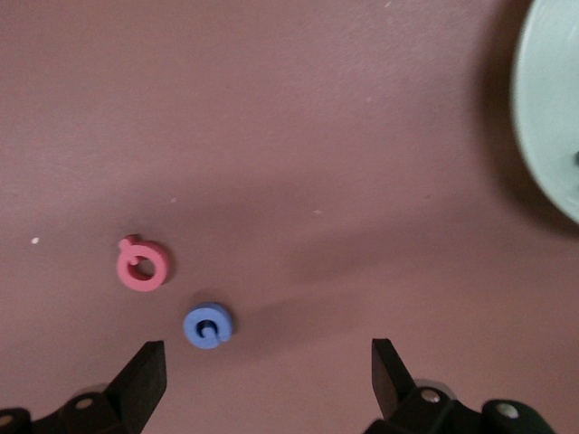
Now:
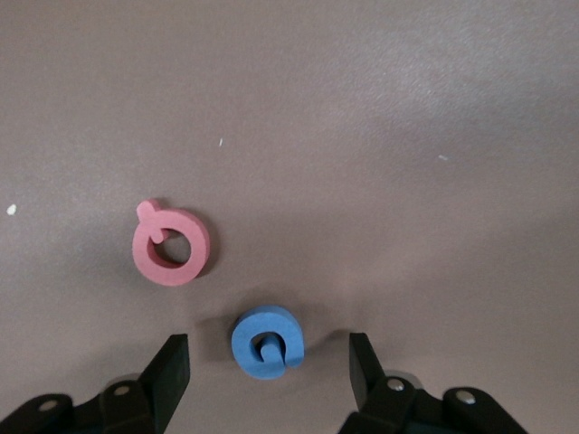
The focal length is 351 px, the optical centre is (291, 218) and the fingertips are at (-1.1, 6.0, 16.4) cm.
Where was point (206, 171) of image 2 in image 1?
[164, 218]
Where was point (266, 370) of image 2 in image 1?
[206, 343]
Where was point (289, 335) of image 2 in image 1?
[220, 322]
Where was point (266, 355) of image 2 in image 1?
[206, 334]
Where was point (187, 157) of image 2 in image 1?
[151, 209]
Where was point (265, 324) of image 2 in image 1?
[205, 315]
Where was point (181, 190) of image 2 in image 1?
[148, 229]
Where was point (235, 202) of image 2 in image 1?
[185, 237]
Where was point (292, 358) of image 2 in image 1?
[223, 335]
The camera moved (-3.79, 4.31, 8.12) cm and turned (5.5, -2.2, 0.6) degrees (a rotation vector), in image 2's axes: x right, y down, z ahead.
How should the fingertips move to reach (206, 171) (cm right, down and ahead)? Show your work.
Match in image 1: (164, 218)
Lens distortion: small
With the camera's turn undone = (164, 218) rotated by (-5.5, 2.2, -0.6) degrees = (179, 253)
Shift in y = 253 − 171 = 82 px
Pixels from centre = 253 − 218 = 35 px
Depth = (focal length × move down − pixels from centre × move ahead) ÷ shift = (351 × 4.31 − 35 × 8.12) ÷ 82 = (1512.81 − 284.2) ÷ 82 = 1228.61 ÷ 82 = 15.0 cm
Right of the camera = (x − centre x) × depth ÷ focal length = (206 − 291) × 15.0 ÷ 351 = -3.6 cm
Down from the camera = (y − centre y) × depth ÷ focal length = (171 − 218) × 15.0 ÷ 351 = -2.0 cm
Offset = (right, down, depth) − fingertips = (-3.6, -2.0, 15.0) − (-1.1, 6.0, 16.4) = (-2.5, -8.0, -1.4) cm
Between the fingers? no
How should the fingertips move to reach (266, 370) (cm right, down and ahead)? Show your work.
Match in image 1: (206, 343)
Lens distortion: small
With the camera's turn undone = (206, 343) rotated by (-5.5, 2.2, -0.6) degrees = (219, 382)
Shift in x = 219 − 266 = -47 px
Pixels from centre = 219 − 291 = -72 px
Depth = (focal length × move right − pixels from centre × move ahead) ÷ shift = (351 × (-3.79) − (-72) × 8.12) ÷ (-47) = (-1330.29 − (-584.64)) ÷ (-47) = -745.65 ÷ (-47) = 15.9 cm
Right of the camera = (x − centre x) × depth ÷ focal length = (266 − 291) × 15.9 ÷ 351 = -1.1 cm
Down from the camera = (y − centre y) × depth ÷ focal length = (370 − 218) × 15.9 ÷ 351 = 6.9 cm
Offset = (right, down, depth) − fingertips = (-1.1, 6.9, 15.9) − (-1.1, 6.0, 16.4) = (0.0, 0.9, -0.5) cm
Between the fingers? yes
